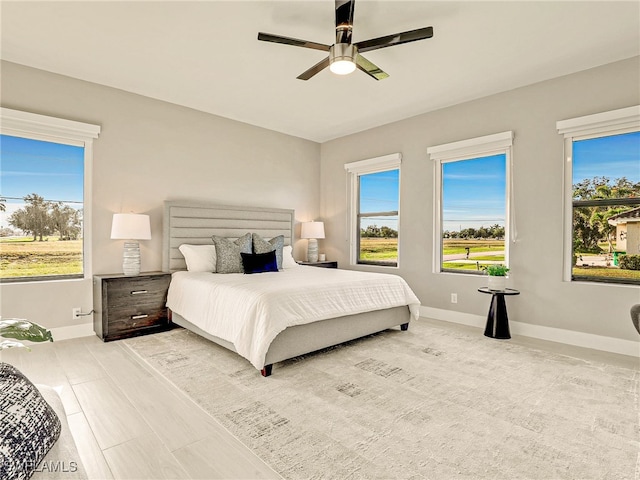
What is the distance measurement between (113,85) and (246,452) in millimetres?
4044

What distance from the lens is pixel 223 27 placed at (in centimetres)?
283

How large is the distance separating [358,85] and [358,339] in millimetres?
2804

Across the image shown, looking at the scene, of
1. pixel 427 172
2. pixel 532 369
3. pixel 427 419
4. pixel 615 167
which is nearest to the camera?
pixel 427 419

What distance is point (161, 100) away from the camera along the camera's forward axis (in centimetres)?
434

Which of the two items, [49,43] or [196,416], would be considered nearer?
[196,416]

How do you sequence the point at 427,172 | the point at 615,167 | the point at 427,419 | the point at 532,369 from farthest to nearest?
the point at 427,172 > the point at 615,167 > the point at 532,369 > the point at 427,419

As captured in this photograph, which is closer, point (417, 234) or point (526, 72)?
point (526, 72)

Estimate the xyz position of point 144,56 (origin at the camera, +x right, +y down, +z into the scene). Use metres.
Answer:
(-1.65, -1.72, 3.28)

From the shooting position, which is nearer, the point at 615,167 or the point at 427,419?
the point at 427,419

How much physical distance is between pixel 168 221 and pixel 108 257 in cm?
77

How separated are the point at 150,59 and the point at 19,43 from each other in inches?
42.1

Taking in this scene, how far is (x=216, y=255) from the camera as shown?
426cm

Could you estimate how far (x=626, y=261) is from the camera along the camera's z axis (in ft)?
11.2

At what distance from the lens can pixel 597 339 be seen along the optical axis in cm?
341

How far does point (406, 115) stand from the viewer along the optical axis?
4855mm

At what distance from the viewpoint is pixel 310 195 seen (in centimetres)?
612

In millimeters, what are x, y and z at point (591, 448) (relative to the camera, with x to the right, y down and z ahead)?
(1432, 1100, 1843)

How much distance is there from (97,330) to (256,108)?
10.6 feet

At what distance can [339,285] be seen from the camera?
3.31m

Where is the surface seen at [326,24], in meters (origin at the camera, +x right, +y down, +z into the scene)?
(0.05, -1.73, 2.81)

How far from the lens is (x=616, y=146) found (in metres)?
3.43

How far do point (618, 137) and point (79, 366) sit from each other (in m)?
5.37
